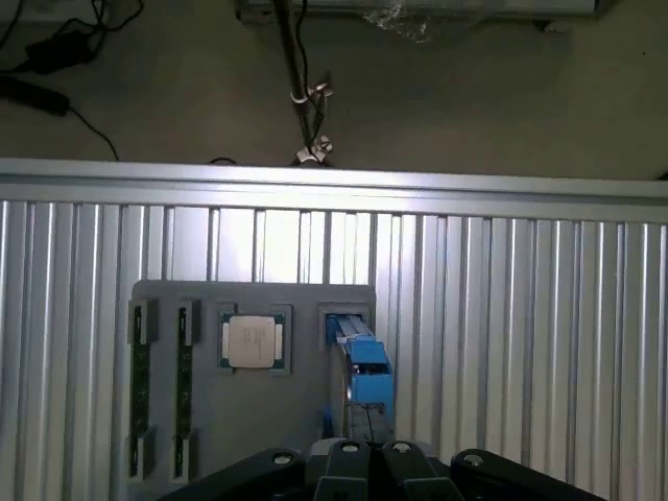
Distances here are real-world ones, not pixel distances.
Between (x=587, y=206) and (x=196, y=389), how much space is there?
374mm

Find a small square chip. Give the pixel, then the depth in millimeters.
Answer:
(253, 340), 330 millimeters

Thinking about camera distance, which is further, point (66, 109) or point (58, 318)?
point (66, 109)

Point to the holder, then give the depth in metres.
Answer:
[209,296], 0.344 metres

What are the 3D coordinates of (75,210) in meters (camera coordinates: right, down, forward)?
(-0.223, -0.039, 0.352)

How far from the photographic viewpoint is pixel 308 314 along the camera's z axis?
345 millimetres

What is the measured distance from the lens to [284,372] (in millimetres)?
335

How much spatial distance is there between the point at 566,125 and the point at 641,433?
1102 mm

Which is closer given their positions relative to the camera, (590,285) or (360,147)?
(590,285)

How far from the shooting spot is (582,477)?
0.354 m

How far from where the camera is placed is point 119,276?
0.353 meters

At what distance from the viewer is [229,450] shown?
0.340 m

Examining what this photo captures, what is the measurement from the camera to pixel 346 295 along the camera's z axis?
346 mm

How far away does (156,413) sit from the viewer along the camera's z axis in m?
0.339

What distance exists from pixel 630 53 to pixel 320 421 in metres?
1.479

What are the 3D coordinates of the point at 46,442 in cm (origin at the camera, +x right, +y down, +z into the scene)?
(-24.4, 15.9, 34.5)

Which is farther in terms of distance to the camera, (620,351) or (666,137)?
(666,137)

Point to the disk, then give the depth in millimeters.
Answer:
[360, 366], 199 millimeters

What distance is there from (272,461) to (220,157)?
1175 mm

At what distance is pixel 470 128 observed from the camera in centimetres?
120.3
